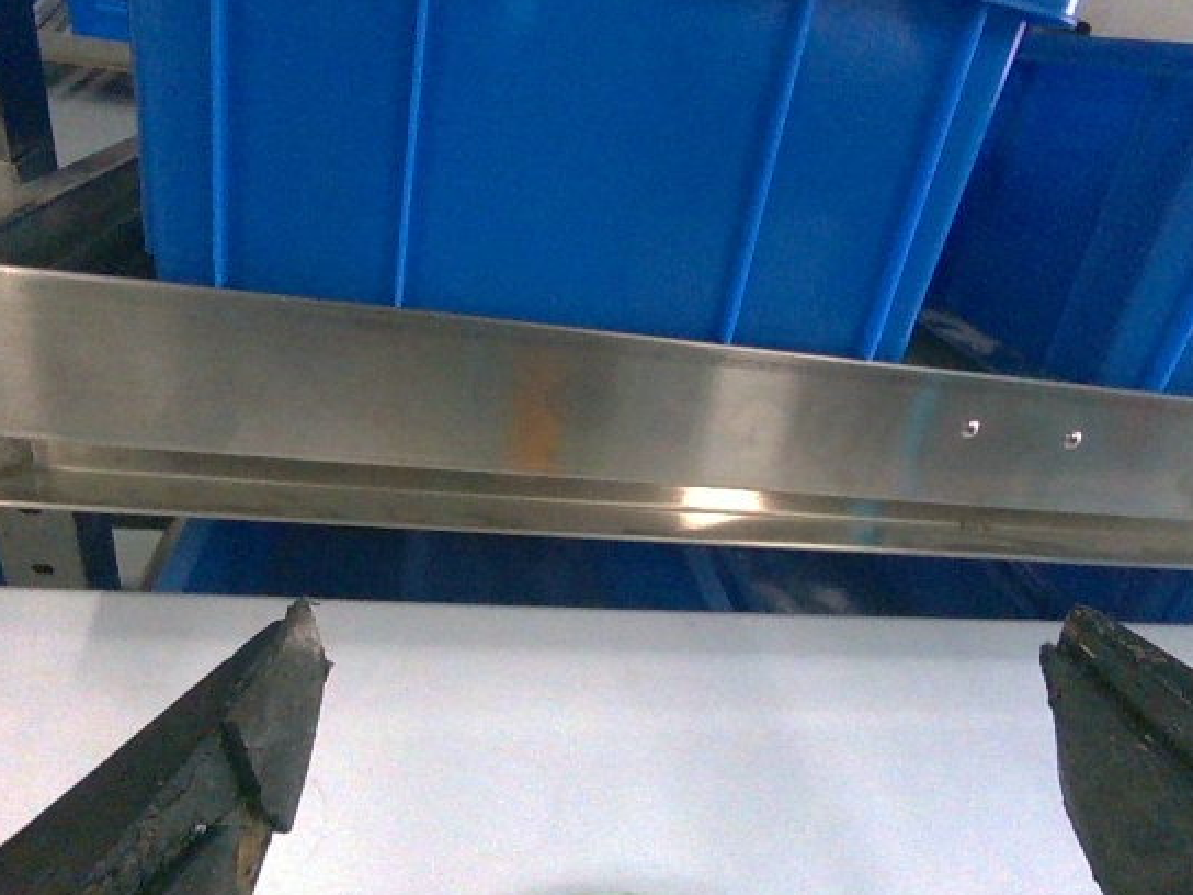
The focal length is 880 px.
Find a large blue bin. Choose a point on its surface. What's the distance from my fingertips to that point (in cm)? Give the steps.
Where the fingertips would meet: at (679, 654), depth: about 10.0 cm
Large blue bin: at (663, 121), depth: about 32.2 cm
Forward = object depth - fingertip depth = 32.2 - 10.0 = 22.2 cm
Right of the fingertips: about 1.3 cm
Down from the fingertips: about -14.5 cm
Total distance = sqrt(forward^2 + right^2 + down^2) = sqrt(22.2^2 + 1.3^2 + (-14.5)^2) = 26.5 cm
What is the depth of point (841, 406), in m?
0.389
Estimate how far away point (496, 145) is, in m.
0.317
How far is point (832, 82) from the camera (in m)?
0.324
